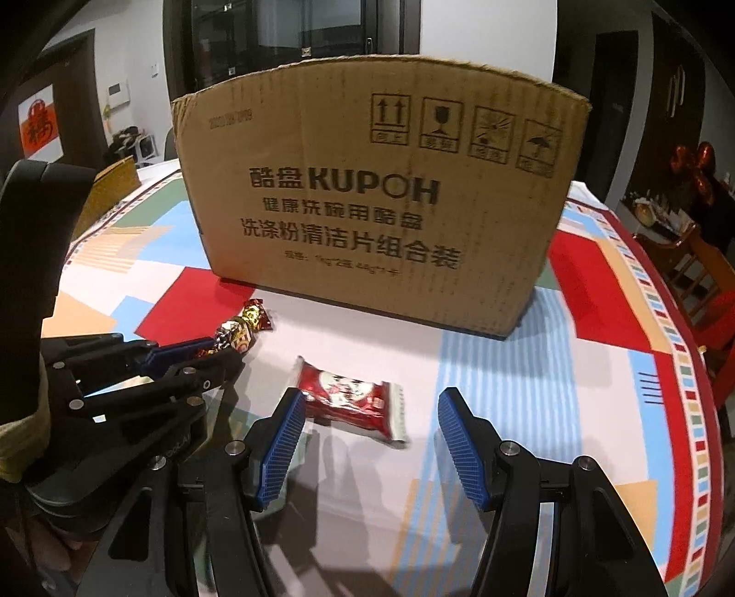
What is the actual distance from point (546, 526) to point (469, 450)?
8.9cm

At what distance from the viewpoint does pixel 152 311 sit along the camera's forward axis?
192 mm

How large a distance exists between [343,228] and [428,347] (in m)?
0.087

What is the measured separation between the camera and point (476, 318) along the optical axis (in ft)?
0.534

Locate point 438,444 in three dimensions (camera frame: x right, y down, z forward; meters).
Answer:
(0.034, 0.065, 0.131)

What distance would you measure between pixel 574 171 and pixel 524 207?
0.031m

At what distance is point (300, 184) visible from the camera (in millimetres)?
130

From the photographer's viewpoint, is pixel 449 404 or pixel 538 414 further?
pixel 538 414

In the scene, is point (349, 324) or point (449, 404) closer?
point (449, 404)

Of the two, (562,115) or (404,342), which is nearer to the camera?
(562,115)

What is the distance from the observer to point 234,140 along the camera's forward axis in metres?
0.117

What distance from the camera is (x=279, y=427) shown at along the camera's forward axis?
88mm

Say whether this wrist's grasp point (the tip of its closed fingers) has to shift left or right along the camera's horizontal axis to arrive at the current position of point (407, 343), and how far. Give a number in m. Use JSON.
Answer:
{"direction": "right", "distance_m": 0.021}

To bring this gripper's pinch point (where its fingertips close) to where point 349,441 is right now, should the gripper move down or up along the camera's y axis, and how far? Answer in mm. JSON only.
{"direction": "down", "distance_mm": 26}

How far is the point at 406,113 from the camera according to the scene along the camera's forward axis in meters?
0.093

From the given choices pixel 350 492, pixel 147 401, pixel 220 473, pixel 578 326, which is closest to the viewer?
pixel 220 473

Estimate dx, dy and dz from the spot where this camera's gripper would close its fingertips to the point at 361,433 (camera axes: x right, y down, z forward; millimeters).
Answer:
(-6, 23, 6)

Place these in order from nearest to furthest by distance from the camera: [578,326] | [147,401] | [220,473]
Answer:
[220,473]
[147,401]
[578,326]

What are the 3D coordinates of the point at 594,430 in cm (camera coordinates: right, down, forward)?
(13.9, 7.1, 12.5)

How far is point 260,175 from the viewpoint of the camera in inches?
5.13

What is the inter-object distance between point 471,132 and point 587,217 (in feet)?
1.268

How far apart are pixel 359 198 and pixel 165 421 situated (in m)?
0.129

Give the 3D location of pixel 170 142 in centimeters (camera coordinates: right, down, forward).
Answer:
(-69.5, -60.3, 65.3)

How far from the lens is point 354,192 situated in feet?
0.414

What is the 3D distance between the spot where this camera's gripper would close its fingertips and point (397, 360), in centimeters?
4.0

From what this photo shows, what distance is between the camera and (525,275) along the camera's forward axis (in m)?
0.131

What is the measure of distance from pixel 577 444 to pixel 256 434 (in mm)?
168
